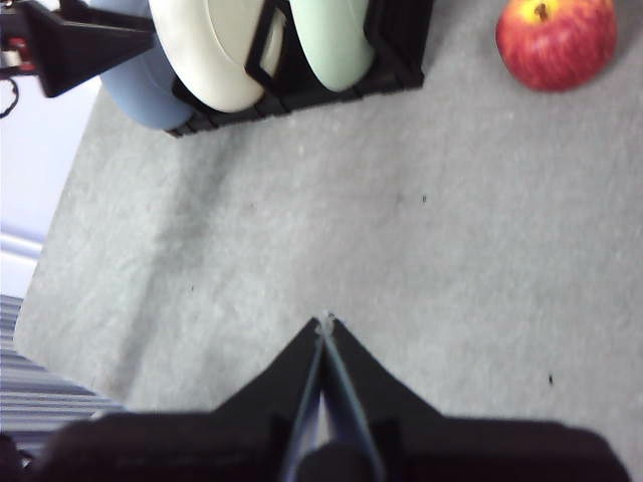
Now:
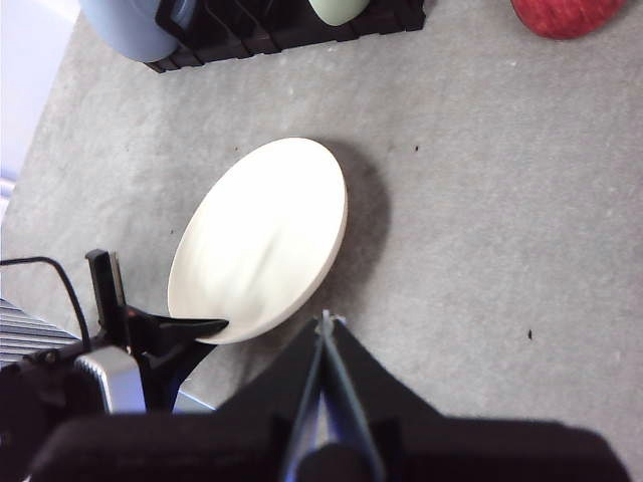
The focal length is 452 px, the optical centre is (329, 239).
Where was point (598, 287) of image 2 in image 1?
[613, 330]
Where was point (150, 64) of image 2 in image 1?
[168, 131]
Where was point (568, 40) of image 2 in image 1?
[561, 93]
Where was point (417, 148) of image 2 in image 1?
[424, 199]
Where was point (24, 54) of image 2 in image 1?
[48, 123]
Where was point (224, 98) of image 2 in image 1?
[239, 159]
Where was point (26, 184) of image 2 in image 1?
[53, 247]
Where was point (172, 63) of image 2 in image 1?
[189, 129]
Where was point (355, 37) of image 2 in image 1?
[359, 98]
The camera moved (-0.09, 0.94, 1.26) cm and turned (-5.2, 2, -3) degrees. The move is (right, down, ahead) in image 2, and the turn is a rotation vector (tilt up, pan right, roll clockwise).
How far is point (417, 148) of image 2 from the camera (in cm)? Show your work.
Same point in image 1: (424, 199)
Lens distortion: small
With the camera's turn undone = (424, 199) rotated by (5.2, -2, 3) degrees = (412, 162)
Shift in y = 162 - 148 = 14 px
Pixels from centre = 162 - 239 = -77 px
Depth = (focal length * move down - pixels from centre * move ahead) / shift = (452 * 0.94 - (-77) * 1.26) / 14 = (424.88 - (-97.02)) / 14 = 521.9 / 14 = 37.3 cm
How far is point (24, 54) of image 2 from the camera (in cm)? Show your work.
Same point in image 1: (48, 123)
Lens distortion: small
With the camera's turn undone = (48, 123) rotated by (5.2, -2, 3) degrees = (25, 59)
Shift in y = 59 - 54 = 5 px, too small to triangulate
Estimated depth: about 102.0 cm
